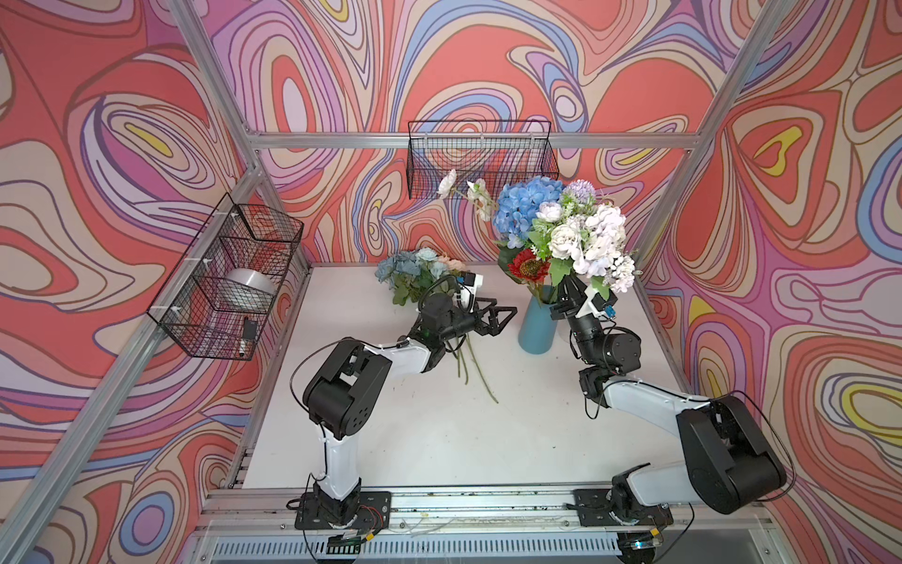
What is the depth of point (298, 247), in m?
0.919
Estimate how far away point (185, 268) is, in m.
0.699
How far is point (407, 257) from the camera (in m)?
1.115
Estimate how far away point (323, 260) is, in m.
1.265
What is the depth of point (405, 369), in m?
0.655
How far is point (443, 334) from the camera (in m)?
0.782
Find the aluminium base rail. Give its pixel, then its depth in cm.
(470, 518), 73.8 cm
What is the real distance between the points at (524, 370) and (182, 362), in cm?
80.7
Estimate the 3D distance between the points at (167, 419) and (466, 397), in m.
0.641
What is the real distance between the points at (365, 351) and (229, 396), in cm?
52.8
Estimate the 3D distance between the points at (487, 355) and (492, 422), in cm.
19.3
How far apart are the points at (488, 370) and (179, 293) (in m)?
0.729
